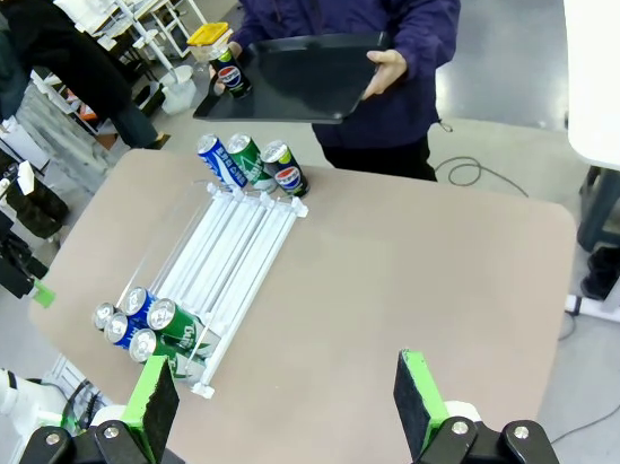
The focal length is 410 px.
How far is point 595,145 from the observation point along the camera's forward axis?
0.61 metres

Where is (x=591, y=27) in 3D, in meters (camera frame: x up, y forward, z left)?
(0.511, 0.765, -0.714)

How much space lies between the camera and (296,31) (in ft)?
2.50

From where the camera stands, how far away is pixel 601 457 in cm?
98.8

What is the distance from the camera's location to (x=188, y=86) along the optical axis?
116.64 inches

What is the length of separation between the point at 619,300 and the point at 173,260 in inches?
54.33

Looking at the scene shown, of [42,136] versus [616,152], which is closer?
[616,152]

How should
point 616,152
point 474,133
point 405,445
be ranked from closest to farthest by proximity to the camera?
point 405,445, point 616,152, point 474,133

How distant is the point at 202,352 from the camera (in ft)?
2.07

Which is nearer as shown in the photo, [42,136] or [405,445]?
[405,445]

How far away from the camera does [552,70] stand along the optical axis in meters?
1.90

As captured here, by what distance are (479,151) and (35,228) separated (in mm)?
2954

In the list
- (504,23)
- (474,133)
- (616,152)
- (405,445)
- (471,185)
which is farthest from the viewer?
(504,23)

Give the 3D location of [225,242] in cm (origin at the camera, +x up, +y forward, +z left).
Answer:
(-2.0, 78.3, 16.4)

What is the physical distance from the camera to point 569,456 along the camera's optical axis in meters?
1.04

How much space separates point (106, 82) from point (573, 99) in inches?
92.13

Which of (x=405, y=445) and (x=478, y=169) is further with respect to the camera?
(x=478, y=169)

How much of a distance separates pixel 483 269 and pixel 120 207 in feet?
2.91

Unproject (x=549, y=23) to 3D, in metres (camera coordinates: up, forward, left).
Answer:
(1.358, 2.113, -1.581)

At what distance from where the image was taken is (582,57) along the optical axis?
72.7cm

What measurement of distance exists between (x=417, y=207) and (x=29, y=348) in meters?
2.91

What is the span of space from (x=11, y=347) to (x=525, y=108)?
3.78 m

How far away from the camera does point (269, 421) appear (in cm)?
56.6
